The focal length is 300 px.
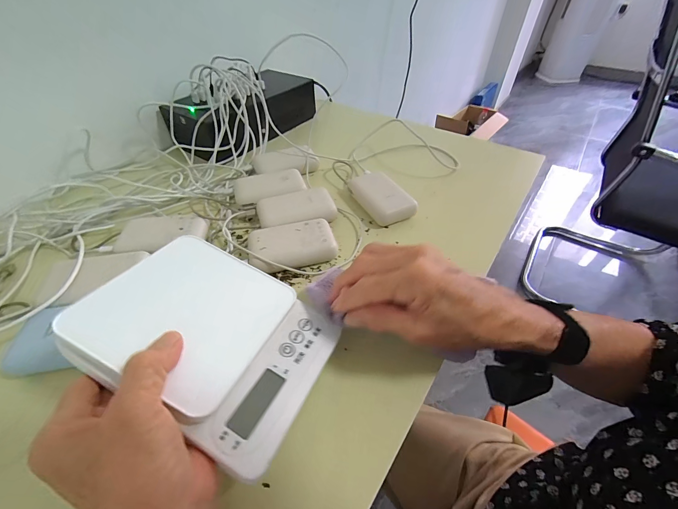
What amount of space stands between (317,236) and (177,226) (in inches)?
7.11

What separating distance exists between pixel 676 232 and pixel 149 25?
4.831ft

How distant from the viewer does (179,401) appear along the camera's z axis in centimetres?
18.2

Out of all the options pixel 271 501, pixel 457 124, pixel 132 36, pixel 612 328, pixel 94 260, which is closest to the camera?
pixel 271 501

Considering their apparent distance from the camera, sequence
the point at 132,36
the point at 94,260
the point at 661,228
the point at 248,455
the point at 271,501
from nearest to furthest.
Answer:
1. the point at 248,455
2. the point at 271,501
3. the point at 94,260
4. the point at 132,36
5. the point at 661,228

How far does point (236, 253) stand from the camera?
1.208ft

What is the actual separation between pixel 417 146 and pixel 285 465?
1.739 feet

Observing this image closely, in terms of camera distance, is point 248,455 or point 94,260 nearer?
point 248,455

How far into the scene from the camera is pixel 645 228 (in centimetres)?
92.4

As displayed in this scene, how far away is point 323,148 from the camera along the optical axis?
2.354 feet

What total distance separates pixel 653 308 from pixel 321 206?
1.456m

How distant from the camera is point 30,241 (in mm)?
392

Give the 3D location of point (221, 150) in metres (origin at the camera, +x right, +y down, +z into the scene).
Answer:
(-0.201, -0.177, 0.512)

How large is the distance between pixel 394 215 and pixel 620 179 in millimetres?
875

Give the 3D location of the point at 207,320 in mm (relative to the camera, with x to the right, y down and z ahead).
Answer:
(-100, 50, 228)

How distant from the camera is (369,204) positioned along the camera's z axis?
1.388ft

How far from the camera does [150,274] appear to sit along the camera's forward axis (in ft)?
0.783

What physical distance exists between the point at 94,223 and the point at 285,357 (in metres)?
0.360

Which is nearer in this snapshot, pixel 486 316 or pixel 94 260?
pixel 486 316

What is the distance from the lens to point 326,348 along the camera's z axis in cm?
25.5

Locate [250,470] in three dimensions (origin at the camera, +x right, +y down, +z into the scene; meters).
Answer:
(-0.053, 0.130, 0.181)

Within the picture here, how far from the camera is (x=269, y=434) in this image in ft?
0.653

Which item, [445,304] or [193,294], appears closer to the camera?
[445,304]
